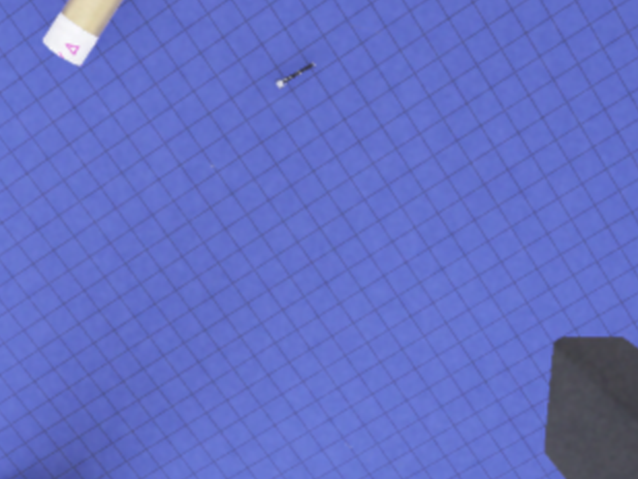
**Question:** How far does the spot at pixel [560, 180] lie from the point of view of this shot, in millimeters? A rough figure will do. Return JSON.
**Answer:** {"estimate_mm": 434}

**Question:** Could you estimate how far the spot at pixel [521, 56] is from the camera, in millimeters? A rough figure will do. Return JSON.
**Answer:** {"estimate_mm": 413}

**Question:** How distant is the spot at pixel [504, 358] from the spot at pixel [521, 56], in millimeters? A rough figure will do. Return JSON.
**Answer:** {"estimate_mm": 157}

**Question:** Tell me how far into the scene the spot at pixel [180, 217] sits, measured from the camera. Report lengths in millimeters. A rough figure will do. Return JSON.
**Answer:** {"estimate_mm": 419}

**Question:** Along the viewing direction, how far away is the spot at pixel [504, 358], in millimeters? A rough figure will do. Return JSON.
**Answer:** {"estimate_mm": 460}

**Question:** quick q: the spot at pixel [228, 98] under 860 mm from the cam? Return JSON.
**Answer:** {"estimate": true}

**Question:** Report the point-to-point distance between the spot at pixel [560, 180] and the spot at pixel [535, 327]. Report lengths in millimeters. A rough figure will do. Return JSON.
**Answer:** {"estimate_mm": 79}

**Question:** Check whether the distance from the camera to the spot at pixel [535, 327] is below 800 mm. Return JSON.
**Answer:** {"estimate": true}

